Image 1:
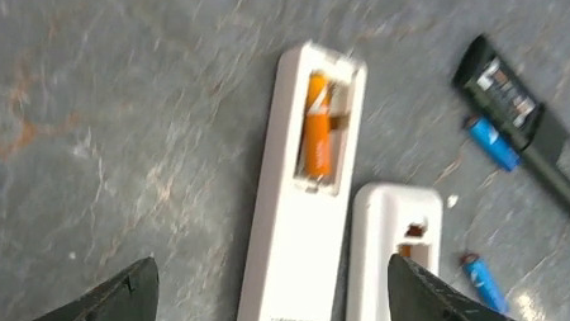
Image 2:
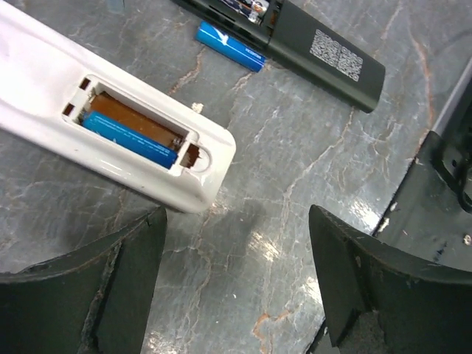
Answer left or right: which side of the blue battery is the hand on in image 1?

left

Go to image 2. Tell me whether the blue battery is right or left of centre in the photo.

left

